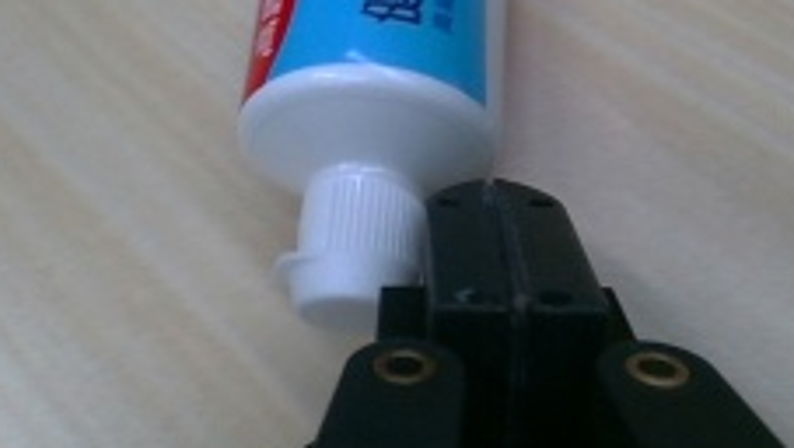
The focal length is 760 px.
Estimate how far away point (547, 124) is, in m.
0.133
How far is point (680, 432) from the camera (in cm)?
6.1
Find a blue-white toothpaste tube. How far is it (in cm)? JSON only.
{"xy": [369, 120], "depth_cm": 11.1}
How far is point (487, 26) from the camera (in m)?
0.121
